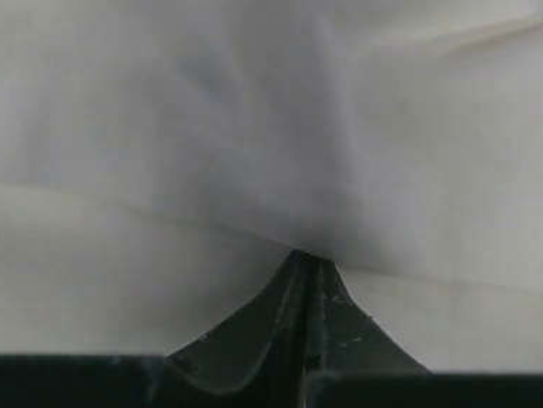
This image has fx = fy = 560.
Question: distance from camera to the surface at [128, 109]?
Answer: Close to 134 mm.

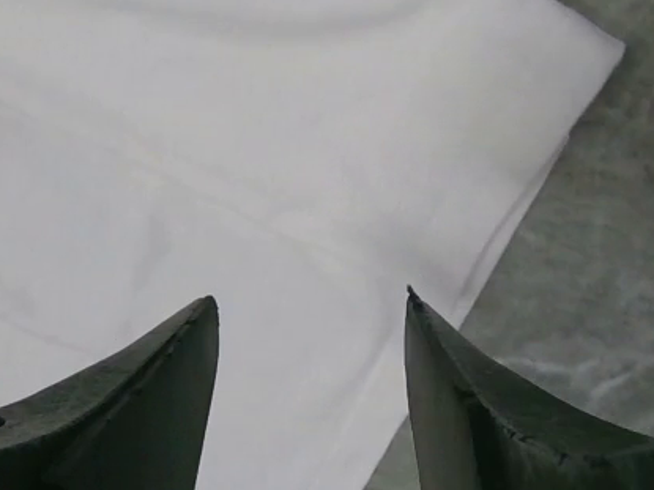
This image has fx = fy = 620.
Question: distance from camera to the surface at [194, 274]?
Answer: Close to 289 mm.

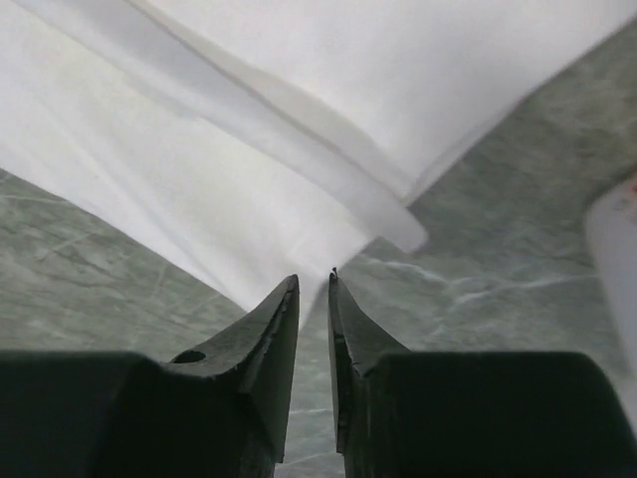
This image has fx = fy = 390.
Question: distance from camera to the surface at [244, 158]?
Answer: Close to 178 mm.

